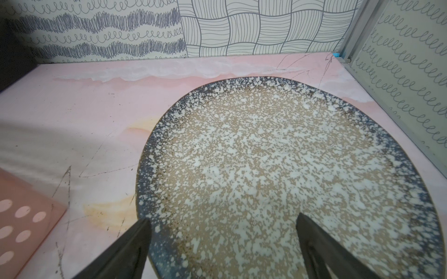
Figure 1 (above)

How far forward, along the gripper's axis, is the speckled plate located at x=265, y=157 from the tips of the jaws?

Approx. 9.2 centimetres.

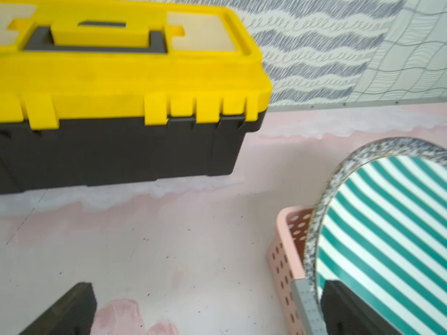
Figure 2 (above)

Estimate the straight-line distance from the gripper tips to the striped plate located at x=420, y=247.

Approx. 27.3 centimetres.

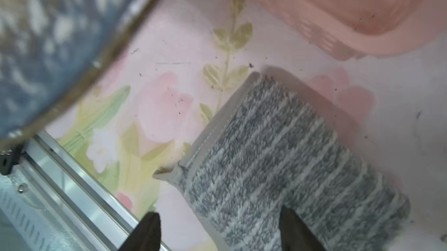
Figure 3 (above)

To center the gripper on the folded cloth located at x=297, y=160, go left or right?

Right.

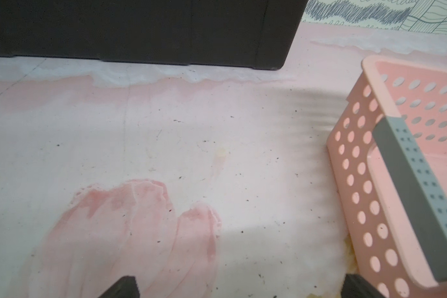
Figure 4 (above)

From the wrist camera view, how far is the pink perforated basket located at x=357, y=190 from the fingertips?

Approx. 11.6 centimetres.

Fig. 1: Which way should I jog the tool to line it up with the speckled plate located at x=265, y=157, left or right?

Right.

